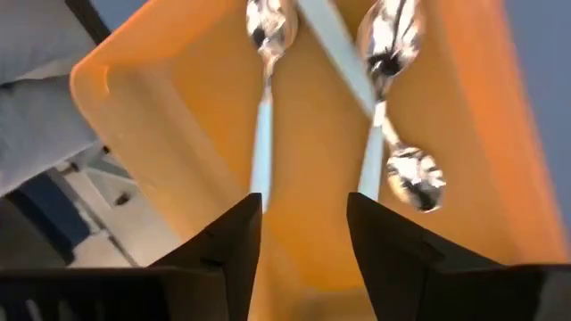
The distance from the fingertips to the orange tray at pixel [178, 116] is 6 inches.
